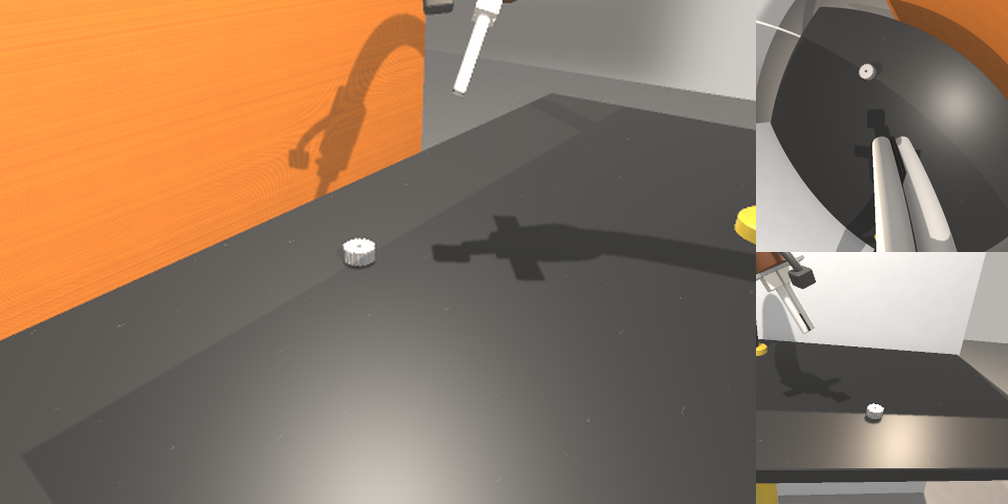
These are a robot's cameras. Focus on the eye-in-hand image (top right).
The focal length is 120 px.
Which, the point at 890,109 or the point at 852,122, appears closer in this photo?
the point at 890,109

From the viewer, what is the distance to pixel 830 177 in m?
0.348

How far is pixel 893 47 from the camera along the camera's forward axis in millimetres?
237

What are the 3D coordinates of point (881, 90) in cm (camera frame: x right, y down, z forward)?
(0.0, -7.8, 26.0)

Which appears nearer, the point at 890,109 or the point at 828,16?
the point at 890,109

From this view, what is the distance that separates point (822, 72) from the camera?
0.311 m

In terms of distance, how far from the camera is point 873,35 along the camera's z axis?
0.246 meters

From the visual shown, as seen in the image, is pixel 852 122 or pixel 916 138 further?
pixel 852 122

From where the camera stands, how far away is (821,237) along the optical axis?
0.891 feet

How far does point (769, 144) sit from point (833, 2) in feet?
7.517

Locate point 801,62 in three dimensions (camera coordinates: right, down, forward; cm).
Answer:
(-29.6, -24.0, 34.2)

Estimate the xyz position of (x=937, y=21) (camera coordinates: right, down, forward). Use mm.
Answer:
(352, -589, 475)

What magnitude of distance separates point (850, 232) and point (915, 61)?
630 mm

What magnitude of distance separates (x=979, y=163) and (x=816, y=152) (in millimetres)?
460

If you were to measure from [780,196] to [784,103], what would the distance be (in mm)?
395

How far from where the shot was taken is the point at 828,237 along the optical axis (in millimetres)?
289

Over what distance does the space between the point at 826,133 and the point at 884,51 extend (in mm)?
274

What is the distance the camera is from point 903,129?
255mm

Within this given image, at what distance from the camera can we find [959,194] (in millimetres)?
223

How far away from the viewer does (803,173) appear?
0.408 meters

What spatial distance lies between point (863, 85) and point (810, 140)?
26.1 centimetres
